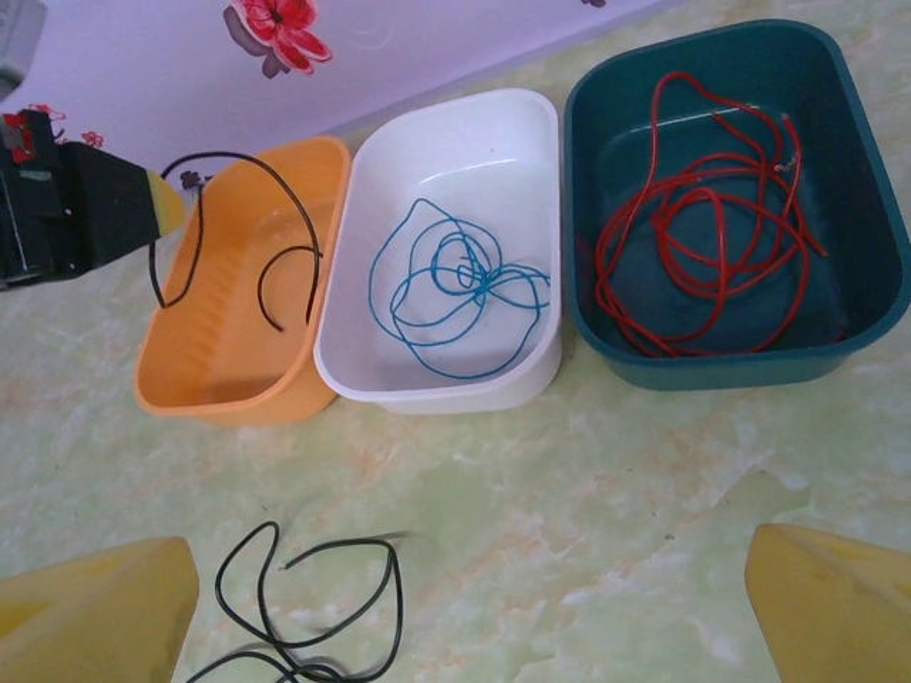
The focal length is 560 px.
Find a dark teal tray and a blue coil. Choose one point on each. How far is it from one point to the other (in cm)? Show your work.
Dark teal tray: pixel (783, 67), depth ≈ 36.5 cm
Blue coil: pixel (476, 276), depth ≈ 42.0 cm
Difference in the image plane ≈ 24.3 cm
Depth difference = 42.0 − 36.5 = 5.5 cm
Straight-line distance = √(difference in the image plane² + depth difference²) = √(24.3² + 5.5²) = 24.9 cm
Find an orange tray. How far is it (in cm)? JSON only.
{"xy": [214, 363], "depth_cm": 47.2}
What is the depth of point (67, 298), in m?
0.61
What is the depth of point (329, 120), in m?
0.60
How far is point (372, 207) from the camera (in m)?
0.44
